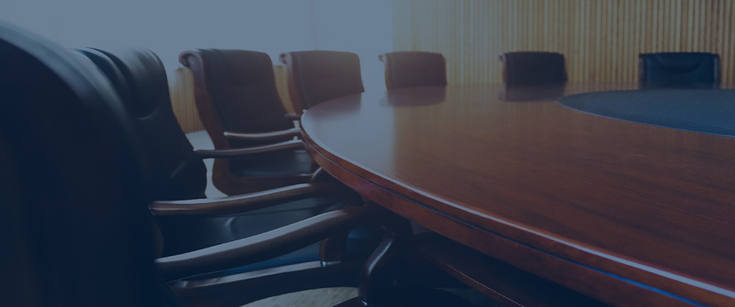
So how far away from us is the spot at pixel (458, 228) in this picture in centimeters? 80.3
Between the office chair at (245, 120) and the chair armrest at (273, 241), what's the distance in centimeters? 153.6
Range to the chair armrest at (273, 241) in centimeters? 105.1
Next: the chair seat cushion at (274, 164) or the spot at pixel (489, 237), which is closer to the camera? spot at pixel (489, 237)
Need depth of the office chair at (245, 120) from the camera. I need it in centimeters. 249.5
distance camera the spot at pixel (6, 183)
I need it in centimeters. 79.8
